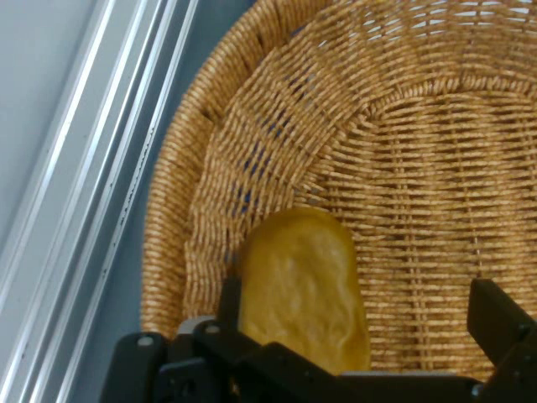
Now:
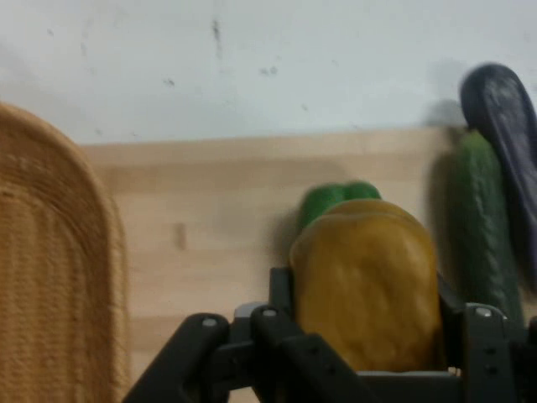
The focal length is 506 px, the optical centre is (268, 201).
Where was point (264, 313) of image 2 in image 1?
on the gripper
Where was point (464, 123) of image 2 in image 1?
out of view
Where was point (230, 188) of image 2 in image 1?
out of view
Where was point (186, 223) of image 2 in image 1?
out of view
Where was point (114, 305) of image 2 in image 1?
out of view
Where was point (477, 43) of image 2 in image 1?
out of view
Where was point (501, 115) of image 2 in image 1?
out of view
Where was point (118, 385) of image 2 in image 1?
out of view
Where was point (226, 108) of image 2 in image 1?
out of view
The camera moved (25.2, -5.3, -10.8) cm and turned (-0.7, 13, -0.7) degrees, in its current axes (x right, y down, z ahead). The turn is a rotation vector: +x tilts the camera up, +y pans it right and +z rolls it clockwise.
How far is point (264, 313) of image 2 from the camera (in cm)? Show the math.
Same point in image 1: it moves with the camera, so can't triangulate
Depth by eye ≈ 13.5 cm
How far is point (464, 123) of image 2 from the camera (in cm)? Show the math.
Same point in image 1: out of view, so can't triangulate
Depth by eye ≈ 41.2 cm
